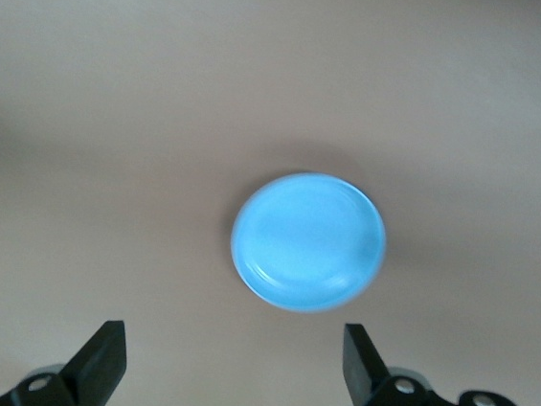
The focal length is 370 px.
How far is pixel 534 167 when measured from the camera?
0.49 metres

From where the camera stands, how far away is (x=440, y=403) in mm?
106

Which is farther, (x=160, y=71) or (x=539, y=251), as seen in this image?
(x=539, y=251)

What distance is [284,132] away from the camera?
0.46 meters

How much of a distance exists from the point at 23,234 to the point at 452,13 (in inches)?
24.17

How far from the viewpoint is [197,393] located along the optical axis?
60.9 centimetres

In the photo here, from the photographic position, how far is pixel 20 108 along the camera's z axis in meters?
0.44

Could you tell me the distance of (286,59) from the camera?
0.43 metres

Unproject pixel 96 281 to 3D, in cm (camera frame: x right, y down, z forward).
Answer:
(-25.3, 11.4, 53.2)

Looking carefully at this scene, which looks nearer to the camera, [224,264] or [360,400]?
[360,400]

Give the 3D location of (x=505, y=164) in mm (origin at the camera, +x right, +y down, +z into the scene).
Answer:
(307, -51, 487)

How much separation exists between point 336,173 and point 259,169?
101mm

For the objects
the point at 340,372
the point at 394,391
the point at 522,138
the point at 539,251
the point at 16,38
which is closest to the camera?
the point at 394,391

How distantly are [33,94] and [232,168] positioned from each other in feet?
0.85

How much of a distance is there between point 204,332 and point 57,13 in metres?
0.47

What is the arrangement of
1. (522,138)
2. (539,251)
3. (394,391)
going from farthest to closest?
1. (539,251)
2. (522,138)
3. (394,391)

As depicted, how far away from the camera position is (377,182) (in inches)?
19.28

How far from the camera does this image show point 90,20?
1.354ft

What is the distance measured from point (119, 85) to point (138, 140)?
0.225ft

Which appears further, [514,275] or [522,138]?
[514,275]

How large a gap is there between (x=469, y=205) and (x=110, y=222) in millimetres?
489

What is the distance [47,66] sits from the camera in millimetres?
429

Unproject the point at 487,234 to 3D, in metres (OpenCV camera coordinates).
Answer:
(0.304, 0.043, 0.521)
